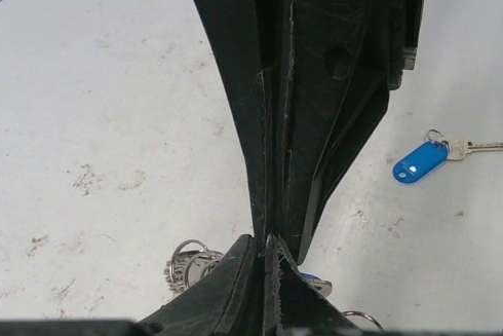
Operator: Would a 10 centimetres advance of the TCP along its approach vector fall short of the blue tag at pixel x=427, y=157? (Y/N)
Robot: Y.
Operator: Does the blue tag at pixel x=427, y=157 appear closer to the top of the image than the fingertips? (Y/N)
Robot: Y.
